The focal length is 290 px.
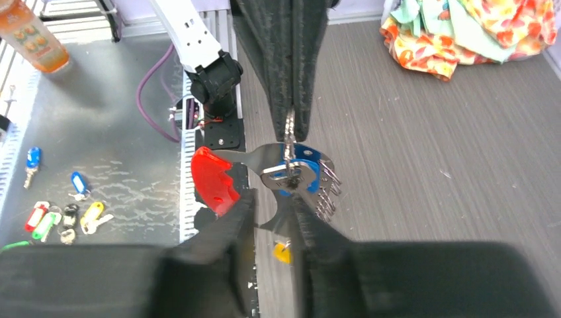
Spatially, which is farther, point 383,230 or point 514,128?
point 514,128

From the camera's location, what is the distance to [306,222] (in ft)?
0.33

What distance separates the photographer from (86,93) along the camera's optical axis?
0.64 metres

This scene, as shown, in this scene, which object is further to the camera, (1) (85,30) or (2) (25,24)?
(1) (85,30)

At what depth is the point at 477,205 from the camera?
0.51 metres

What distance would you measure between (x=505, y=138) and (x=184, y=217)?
643mm

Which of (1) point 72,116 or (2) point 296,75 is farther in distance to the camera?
(1) point 72,116

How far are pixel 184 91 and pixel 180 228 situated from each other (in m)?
0.31

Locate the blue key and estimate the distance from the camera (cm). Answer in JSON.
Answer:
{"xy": [306, 169], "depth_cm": 13.8}

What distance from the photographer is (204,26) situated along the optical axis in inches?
17.42

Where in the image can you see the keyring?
(289, 140)

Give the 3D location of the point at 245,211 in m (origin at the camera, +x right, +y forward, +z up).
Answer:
(-0.013, 0.115, -0.020)

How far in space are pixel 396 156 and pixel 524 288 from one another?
565mm

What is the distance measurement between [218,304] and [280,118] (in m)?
0.08

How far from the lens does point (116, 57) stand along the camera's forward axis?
2.244ft

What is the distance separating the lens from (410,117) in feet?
1.95

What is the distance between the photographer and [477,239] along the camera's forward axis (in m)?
0.49

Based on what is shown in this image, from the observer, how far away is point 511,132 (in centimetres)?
57.2

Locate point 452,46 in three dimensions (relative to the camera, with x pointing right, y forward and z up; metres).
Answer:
(0.389, 0.629, 0.259)
